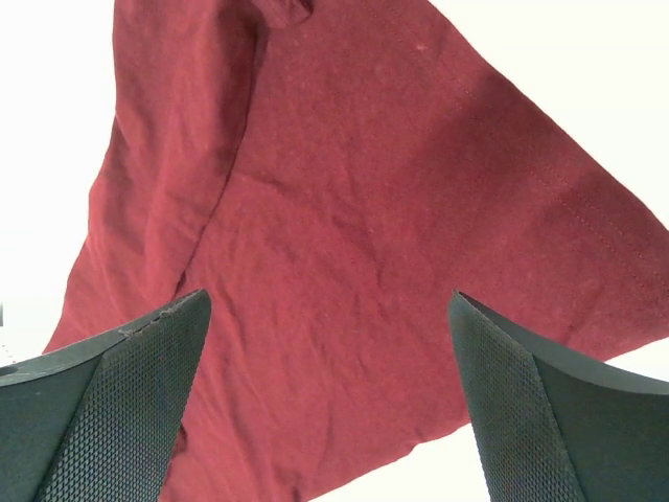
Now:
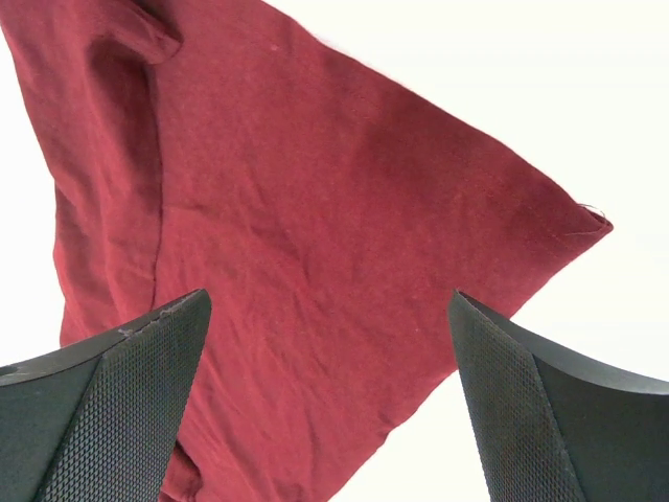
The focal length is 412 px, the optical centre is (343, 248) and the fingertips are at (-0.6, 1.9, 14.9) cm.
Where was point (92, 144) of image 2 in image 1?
[176, 92]
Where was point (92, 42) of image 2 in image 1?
out of view
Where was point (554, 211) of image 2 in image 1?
out of view
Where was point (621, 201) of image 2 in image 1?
out of view
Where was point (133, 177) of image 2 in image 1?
[216, 137]
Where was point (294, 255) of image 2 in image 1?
[370, 256]
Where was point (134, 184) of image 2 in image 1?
[214, 144]
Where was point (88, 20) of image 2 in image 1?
out of view
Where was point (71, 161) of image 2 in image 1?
[142, 103]
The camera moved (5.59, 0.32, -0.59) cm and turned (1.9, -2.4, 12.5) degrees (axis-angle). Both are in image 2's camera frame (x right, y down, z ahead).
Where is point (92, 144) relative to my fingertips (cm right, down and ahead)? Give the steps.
In image 1: (176, 92)
Lens distortion: small
With the camera's turn undone = (176, 92) rotated by (-1.9, 2.4, -12.5) degrees = (170, 147)
Parallax in x = 170 - 92 = 78 px
Pixels from centre = 170 - 343 = -173 px
Depth = (focal length * move right - pixels from centre * move ahead) / parallax = (412 * 5.59 - (-173) * (-0.59)) / 78 = (2303.08 - 102.07) / 78 = 2201.01 / 78 = 28.2 cm
Right of the camera ~ -17.5 cm
Down from the camera ~ -7.2 cm
Offset = (right, down, depth) - fingertips = (-17.5, -7.2, 28.2) - (-0.6, 1.9, 14.9) = (-16.9, -9.1, 13.3) cm
Between the fingers? no
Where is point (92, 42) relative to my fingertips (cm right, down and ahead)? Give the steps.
In image 1: out of view, so can't triangulate
Depth by eye ~ 21.0 cm
Right of the camera ~ -13.0 cm
Down from the camera ~ -10.7 cm
Offset = (right, down, depth) - fingertips = (-13.0, -10.7, 21.0) - (-0.6, 1.9, 14.9) = (-12.4, -12.6, 6.1) cm
Between the fingers? no
